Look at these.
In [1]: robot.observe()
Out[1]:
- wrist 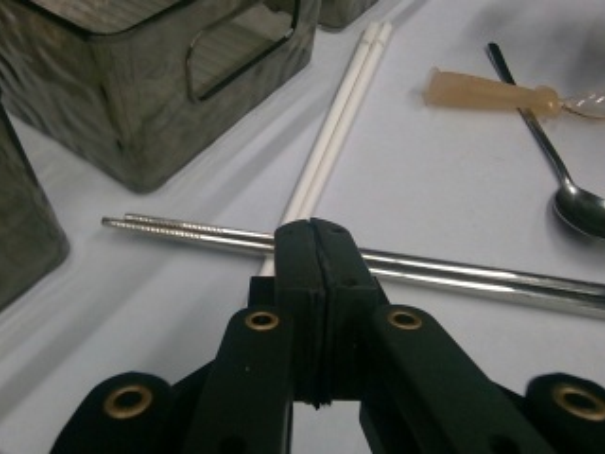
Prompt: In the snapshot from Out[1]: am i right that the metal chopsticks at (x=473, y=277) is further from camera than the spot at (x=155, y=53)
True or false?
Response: True.

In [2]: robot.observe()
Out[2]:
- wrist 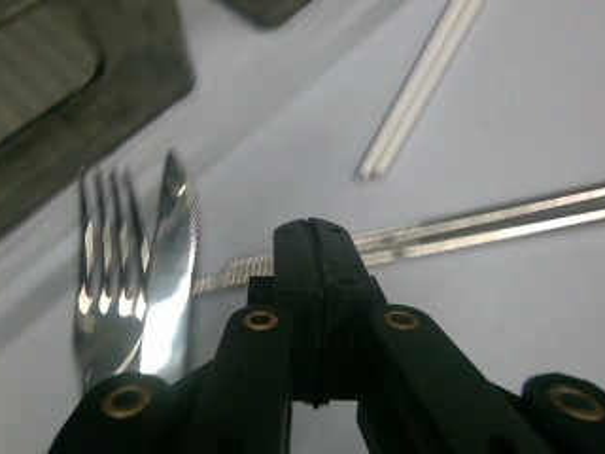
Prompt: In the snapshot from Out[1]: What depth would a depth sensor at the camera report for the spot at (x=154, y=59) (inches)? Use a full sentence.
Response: From the lens, the spot at (x=154, y=59) is about 5.5 in away.

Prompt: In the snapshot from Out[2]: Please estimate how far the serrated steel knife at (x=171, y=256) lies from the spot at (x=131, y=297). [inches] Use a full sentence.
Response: The distance of the serrated steel knife at (x=171, y=256) from the spot at (x=131, y=297) is about 0.7 in.

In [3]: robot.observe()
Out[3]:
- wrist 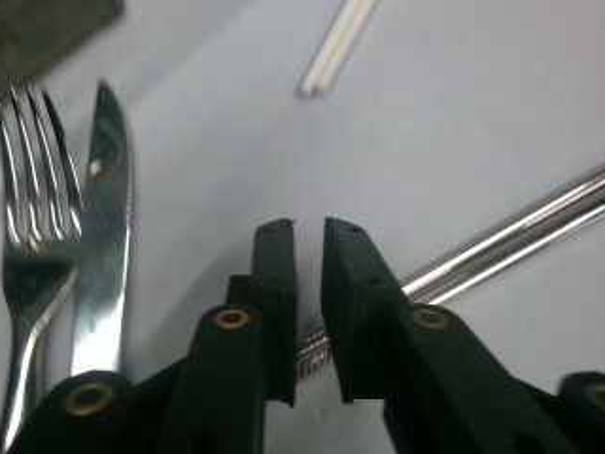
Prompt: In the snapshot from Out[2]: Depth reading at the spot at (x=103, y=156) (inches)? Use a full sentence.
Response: The range from the camera to the spot at (x=103, y=156) is 5.8 in.

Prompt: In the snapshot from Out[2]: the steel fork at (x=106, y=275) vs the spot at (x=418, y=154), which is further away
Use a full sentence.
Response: Of the steel fork at (x=106, y=275) and the spot at (x=418, y=154), the more remote from the camera is the spot at (x=418, y=154).

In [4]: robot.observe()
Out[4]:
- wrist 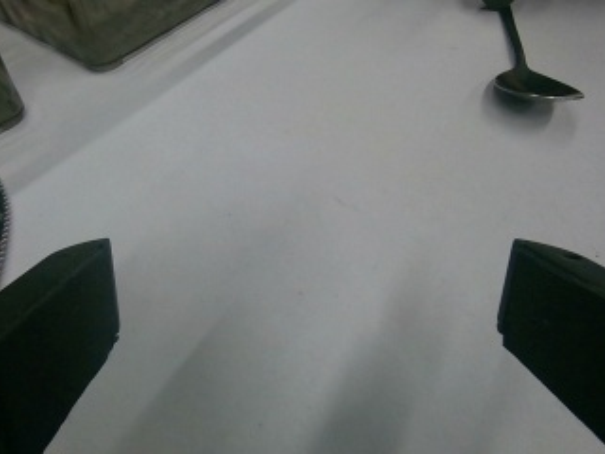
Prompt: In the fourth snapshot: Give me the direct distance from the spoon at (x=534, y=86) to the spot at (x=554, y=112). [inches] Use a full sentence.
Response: The distance from the spoon at (x=534, y=86) to the spot at (x=554, y=112) is 0.8 in.

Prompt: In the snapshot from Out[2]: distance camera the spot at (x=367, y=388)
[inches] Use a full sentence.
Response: The spot at (x=367, y=388) lies at roughly 2.7 in from the camera.

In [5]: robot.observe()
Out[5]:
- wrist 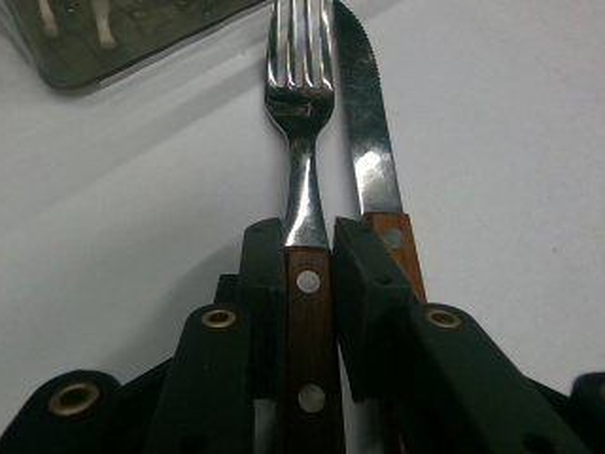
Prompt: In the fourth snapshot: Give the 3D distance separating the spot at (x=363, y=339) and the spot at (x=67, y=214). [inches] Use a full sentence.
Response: The Euclidean distance from the spot at (x=363, y=339) to the spot at (x=67, y=214) measures 4.4 in.

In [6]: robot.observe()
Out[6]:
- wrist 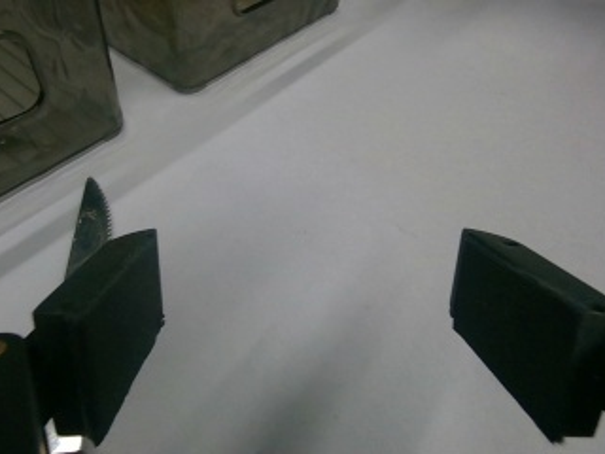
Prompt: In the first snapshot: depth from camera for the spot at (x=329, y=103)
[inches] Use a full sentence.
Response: The spot at (x=329, y=103) has a depth from the camera of 9.5 in.

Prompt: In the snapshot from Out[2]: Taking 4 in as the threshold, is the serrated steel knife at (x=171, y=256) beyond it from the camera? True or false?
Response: True.

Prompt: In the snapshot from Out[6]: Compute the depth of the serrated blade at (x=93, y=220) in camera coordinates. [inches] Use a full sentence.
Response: From the lens, the serrated blade at (x=93, y=220) is about 6.2 in away.

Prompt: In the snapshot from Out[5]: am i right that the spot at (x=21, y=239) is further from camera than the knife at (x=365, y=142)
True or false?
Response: False.

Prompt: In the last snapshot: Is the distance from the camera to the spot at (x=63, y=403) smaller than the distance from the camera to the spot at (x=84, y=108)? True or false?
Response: True.

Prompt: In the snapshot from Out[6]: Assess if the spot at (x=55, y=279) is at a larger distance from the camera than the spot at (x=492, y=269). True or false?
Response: True.

